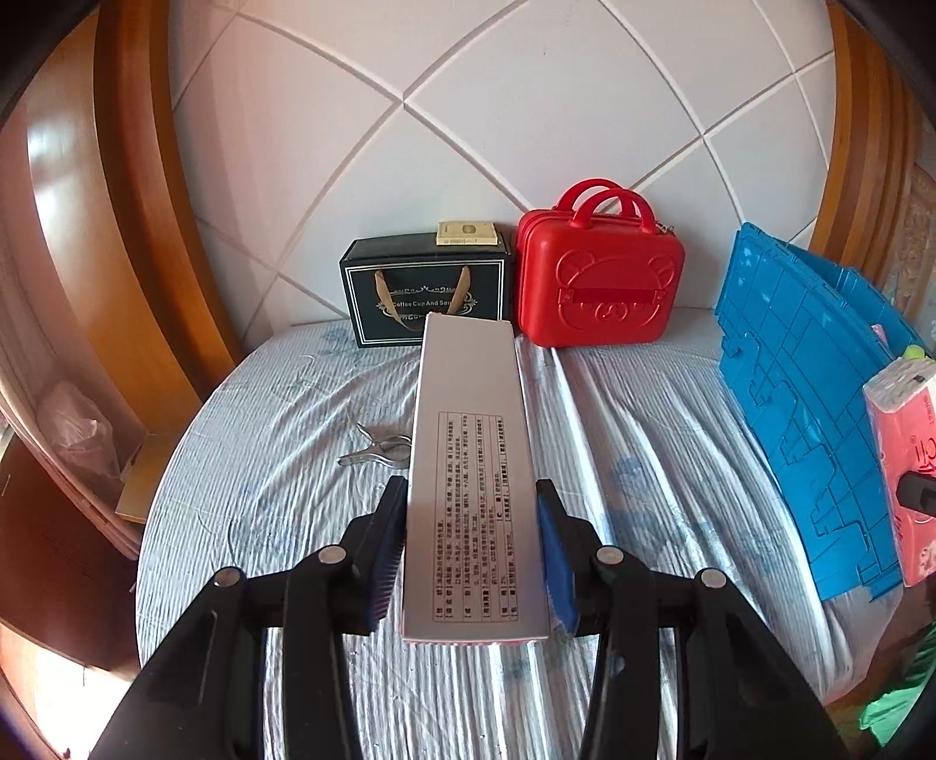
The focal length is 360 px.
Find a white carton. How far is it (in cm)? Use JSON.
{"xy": [472, 571], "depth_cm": 8.2}
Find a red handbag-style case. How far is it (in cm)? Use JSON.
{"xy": [599, 278], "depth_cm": 52.0}
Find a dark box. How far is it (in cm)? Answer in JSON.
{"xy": [420, 273], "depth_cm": 54.6}
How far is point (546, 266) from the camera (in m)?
0.507
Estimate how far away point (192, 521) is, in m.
0.385
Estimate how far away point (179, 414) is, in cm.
67.9
